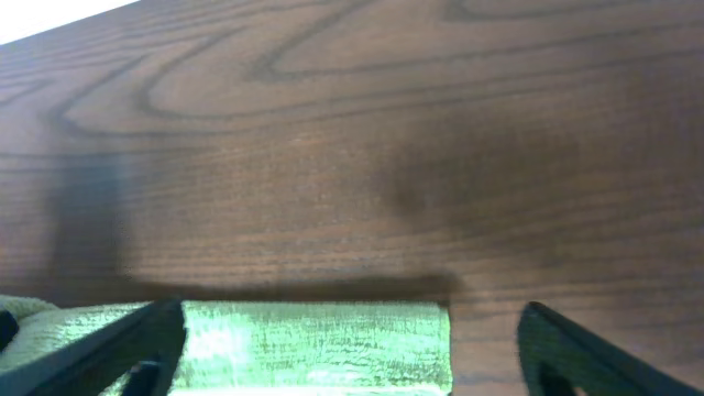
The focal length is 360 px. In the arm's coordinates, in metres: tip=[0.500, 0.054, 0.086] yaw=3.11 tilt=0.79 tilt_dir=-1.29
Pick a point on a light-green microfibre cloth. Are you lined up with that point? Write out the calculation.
Light-green microfibre cloth: at (350, 347)
Where the gripper would land if it went straight down: (400, 320)
Error right in the picture ≈ -0.025 m
Error up in the picture ≈ -0.013 m
Picture right, in the arm's axes = (cos(yaw), sin(yaw)) = (cos(3.11), sin(3.11)) = (-1.000, 0.032)
Picture up, in the arm's axes = (-sin(yaw), cos(yaw)) = (-0.032, -1.000)
Move = error right × picture right + error up × picture up = -0.025 × (-1.000, 0.032) + (-0.013) × (-0.032, -1.000) = (0.025, 0.012) m
Target = tip + move = (0.500, 0.054) + (0.025, 0.012) = (0.525, 0.066) m
Length of the move = √(0.025² + 0.012²) = 0.028 m
Lined up (within 0.02 m)? 0.028 ≥ 0.02, so no
